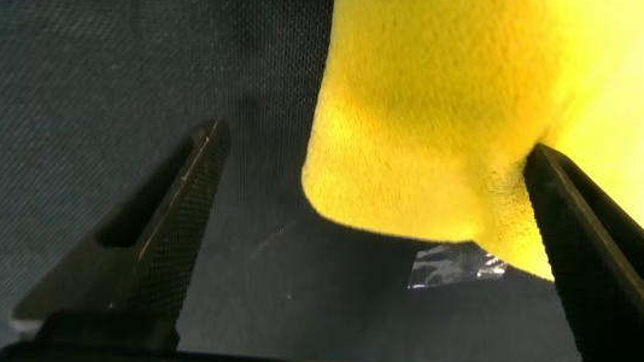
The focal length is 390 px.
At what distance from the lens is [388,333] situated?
0.231 m

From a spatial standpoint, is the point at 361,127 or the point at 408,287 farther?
the point at 408,287

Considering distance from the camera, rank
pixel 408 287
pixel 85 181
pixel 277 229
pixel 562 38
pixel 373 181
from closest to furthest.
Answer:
1. pixel 562 38
2. pixel 373 181
3. pixel 85 181
4. pixel 277 229
5. pixel 408 287

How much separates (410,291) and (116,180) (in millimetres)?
154

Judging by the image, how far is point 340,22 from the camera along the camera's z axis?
112 millimetres

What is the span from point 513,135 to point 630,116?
42 mm

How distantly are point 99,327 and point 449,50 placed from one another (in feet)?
0.333

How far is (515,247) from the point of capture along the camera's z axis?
137mm

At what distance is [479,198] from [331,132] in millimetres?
56

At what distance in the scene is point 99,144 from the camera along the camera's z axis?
146 millimetres

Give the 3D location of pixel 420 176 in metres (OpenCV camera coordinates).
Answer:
(0.033, -0.001, 0.129)

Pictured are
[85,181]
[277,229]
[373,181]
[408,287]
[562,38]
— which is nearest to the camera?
[562,38]

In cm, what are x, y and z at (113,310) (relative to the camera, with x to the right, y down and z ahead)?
(-3.4, 2.1, 6.4)

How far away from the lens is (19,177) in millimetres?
150

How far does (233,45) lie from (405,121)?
0.063 meters

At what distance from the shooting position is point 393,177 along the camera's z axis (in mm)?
131

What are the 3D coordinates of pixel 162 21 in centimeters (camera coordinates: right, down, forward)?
(-5.1, -5.1, 12.5)

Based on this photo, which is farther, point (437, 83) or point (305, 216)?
point (305, 216)

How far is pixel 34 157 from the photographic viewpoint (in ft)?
0.478

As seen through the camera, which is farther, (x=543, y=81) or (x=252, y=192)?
(x=252, y=192)

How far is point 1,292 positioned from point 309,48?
17.6 centimetres

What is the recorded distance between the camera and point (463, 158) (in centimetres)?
12.3

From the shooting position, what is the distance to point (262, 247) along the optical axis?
0.600 ft
